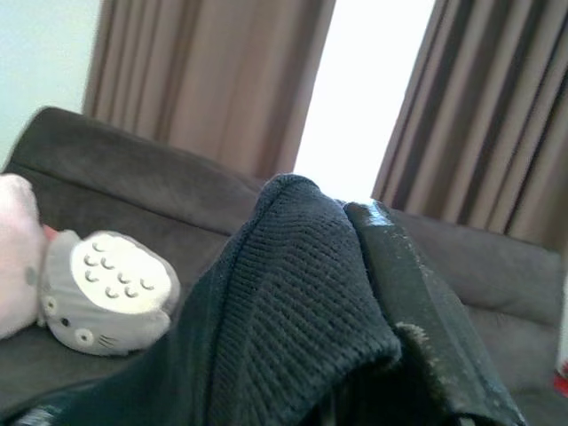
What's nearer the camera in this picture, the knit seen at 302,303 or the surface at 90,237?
knit seen at 302,303
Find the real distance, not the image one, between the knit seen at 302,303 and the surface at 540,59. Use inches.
52.5
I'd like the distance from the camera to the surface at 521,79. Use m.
1.090
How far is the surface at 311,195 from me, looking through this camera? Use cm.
8.2
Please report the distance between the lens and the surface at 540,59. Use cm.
106.2
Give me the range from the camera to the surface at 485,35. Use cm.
108.9
